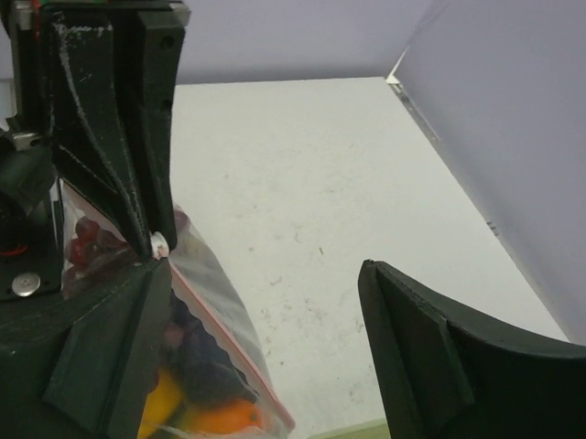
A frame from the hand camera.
> How far away from the viewer does the point at x=433, y=369 sit?
0.09m
> depth of the point at x=52, y=183
0.43m
> Does the camera see the point at x=398, y=277 at a greater distance than the point at x=87, y=181? Return a boolean.
false
> Tell me the distance from the viewpoint to the point at x=556, y=301.
0.71m
> Next: the point at x=231, y=142 or the point at x=94, y=123, which is closer to the camera?
the point at x=94, y=123
> How far are the point at x=52, y=183 and the point at x=94, y=123 from each other?
0.31m
